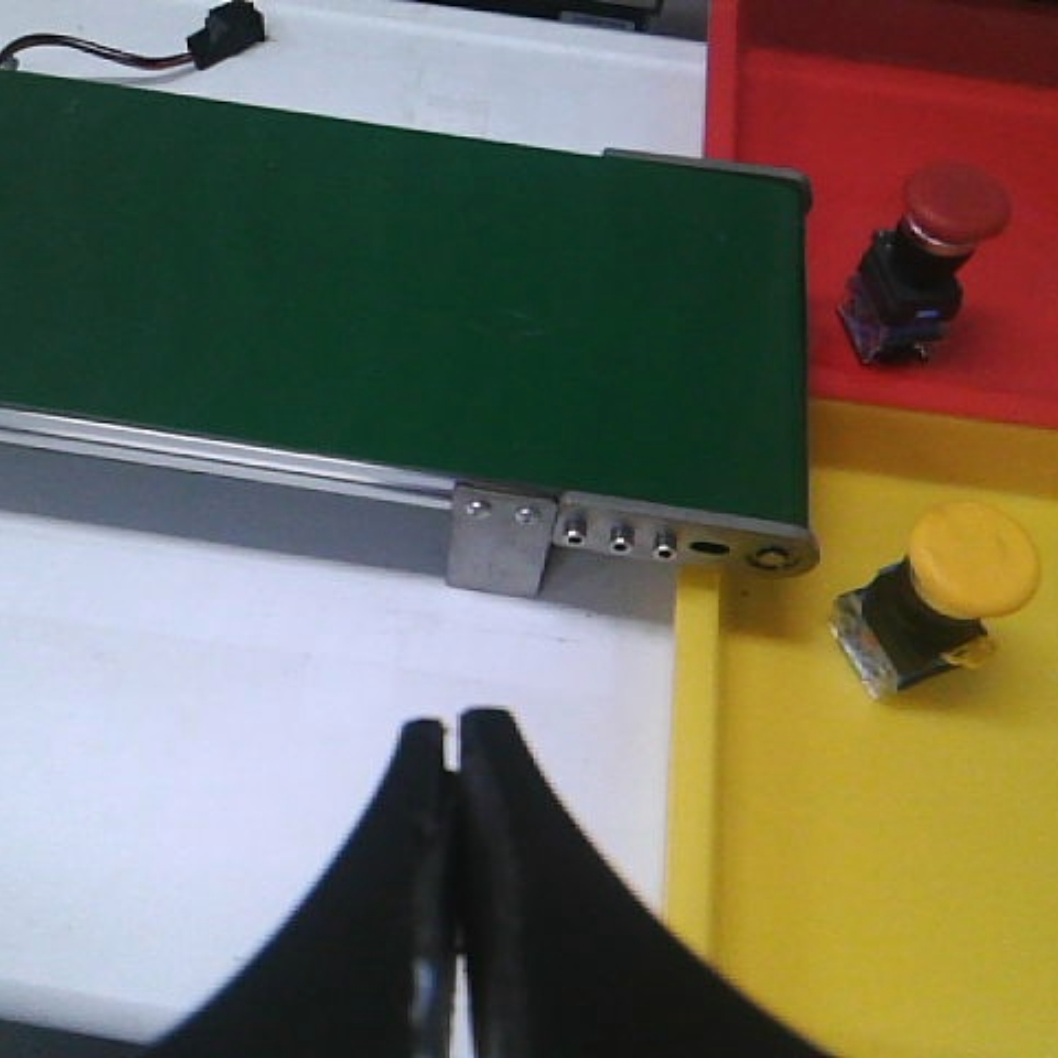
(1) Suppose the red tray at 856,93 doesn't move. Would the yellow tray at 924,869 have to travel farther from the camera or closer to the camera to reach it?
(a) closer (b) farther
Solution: b
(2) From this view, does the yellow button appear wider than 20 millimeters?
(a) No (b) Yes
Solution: b
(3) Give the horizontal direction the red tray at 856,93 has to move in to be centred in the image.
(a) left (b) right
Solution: a
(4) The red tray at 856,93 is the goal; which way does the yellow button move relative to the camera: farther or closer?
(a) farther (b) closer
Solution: a
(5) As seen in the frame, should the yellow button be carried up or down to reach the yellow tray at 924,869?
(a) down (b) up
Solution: a
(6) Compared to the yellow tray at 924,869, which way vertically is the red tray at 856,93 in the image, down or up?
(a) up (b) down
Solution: a
